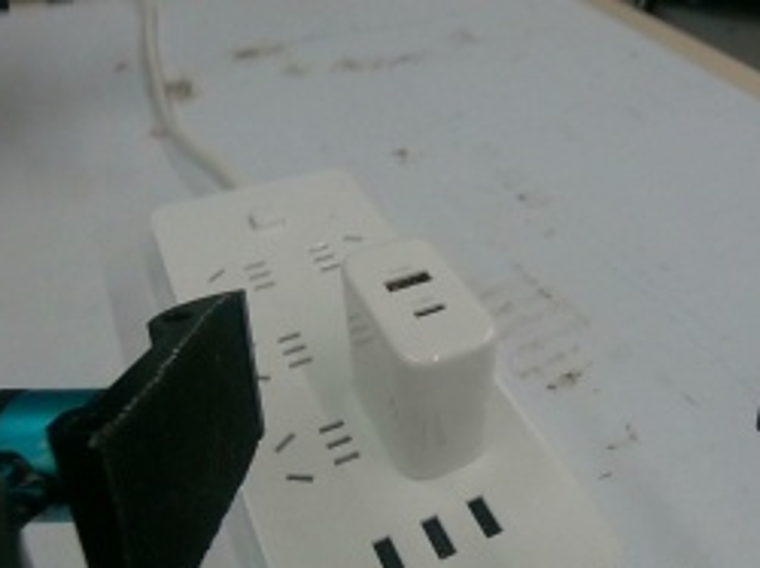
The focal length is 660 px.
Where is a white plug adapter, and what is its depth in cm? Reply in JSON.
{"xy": [421, 326], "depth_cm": 15.9}
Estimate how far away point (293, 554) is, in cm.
16.9
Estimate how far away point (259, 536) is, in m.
0.172
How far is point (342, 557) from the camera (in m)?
0.169
